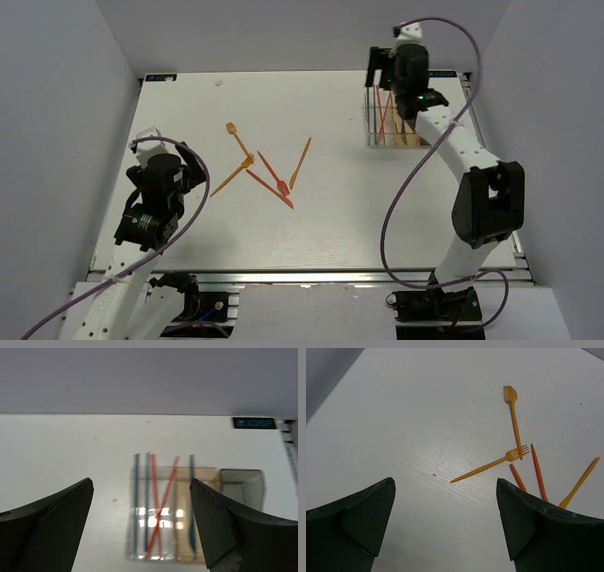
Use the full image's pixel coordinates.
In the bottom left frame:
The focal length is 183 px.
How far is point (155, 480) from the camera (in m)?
0.400
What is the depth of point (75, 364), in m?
0.330
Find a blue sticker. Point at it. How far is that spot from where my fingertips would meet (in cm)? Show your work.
Where the fingertips would meet: at (141, 483), depth: about 14.9 cm
Blue sticker: at (253, 422), depth: about 44.9 cm
Ahead = object depth - fingertip depth = 44.9 - 14.9 = 30.0 cm
Right of the fingertips: about 26.7 cm
Down from the fingertips: about -11.6 cm
Straight-line distance = sqrt(ahead^2 + right^2 + down^2) = sqrt(30.0^2 + 26.7^2 + (-11.6)^2) = 41.8 cm
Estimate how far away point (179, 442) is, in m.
0.435
